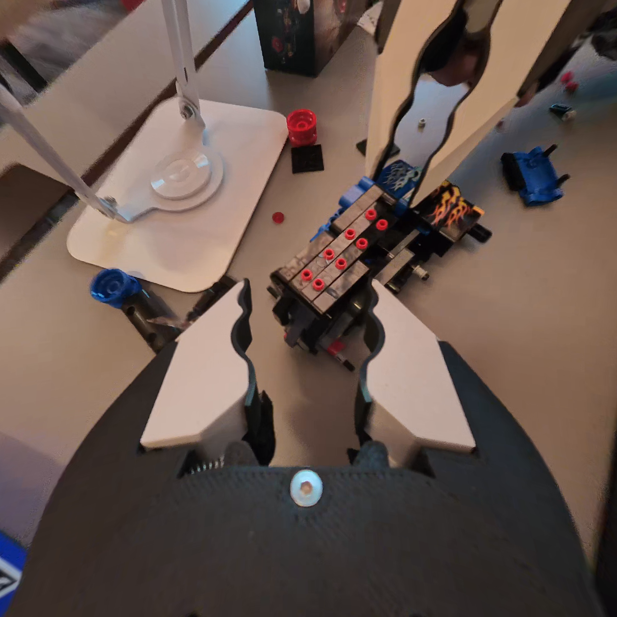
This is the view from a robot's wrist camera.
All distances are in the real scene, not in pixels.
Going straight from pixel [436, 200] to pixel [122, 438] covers 19 centimeters.
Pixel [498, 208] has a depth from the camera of 23 centimeters.
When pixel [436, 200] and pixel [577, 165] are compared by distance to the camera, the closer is pixel [436, 200].
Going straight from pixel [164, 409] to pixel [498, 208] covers 29 centimeters.
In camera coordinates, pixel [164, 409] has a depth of 7 centimeters.
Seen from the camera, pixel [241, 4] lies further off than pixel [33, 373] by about 16 centimeters.
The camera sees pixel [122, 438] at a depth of 6 centimeters.
